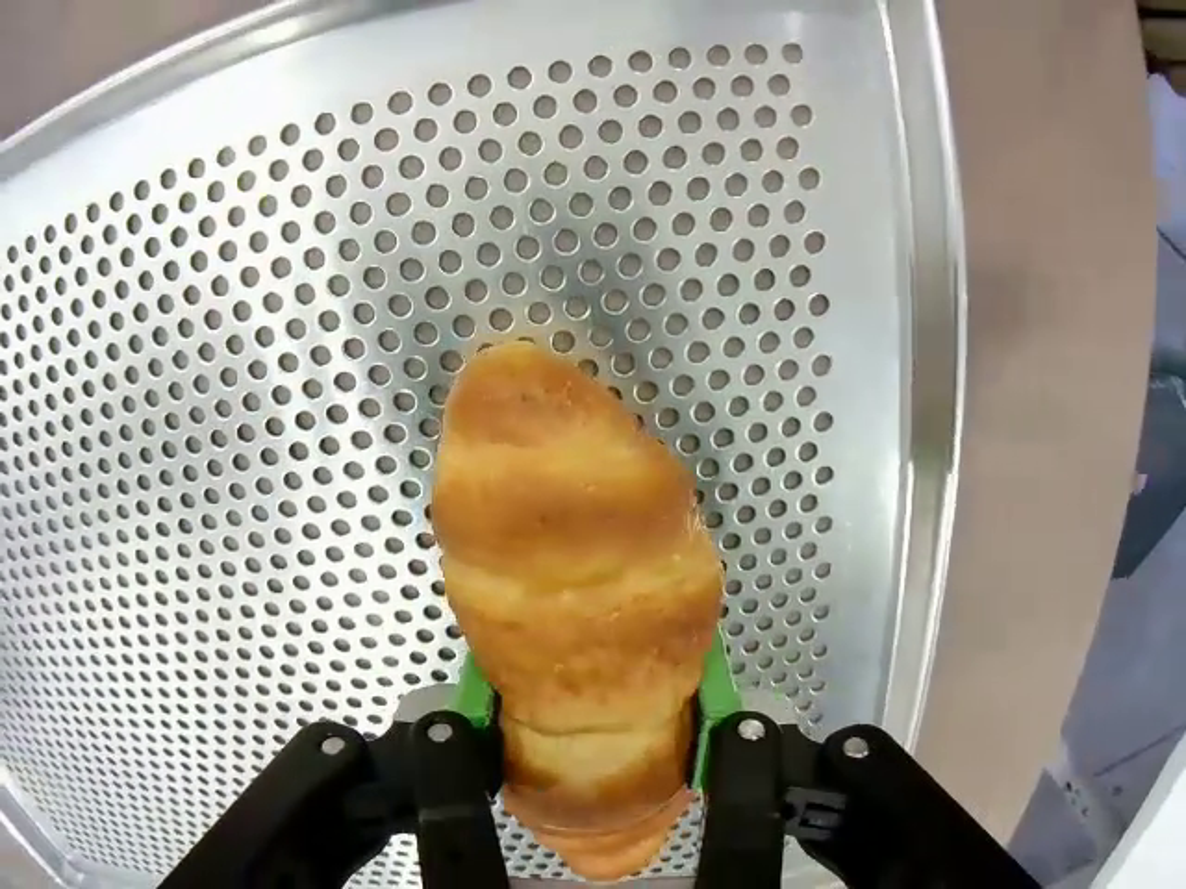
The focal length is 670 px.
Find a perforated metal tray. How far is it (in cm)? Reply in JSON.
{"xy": [265, 239], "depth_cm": 12.8}
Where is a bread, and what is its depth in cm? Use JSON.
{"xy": [582, 565], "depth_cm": 10.4}
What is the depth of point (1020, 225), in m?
0.134
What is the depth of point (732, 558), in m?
0.164
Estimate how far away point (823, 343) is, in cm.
14.4
